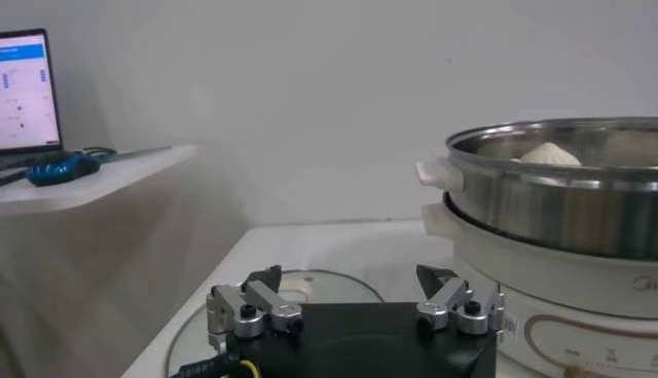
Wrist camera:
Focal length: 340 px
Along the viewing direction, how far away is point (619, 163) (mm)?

The depth is 436 millimeters.

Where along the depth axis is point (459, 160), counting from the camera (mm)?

It's about 353 millimeters away.

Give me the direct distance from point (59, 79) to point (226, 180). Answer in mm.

About 426 millimeters, straight-line.

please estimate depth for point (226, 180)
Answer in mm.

Close to 769 millimeters.

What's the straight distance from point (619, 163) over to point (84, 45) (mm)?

Approximately 982 millimeters.

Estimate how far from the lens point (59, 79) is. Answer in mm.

That's 737 millimeters.

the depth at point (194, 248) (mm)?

I'd say 830 millimeters.

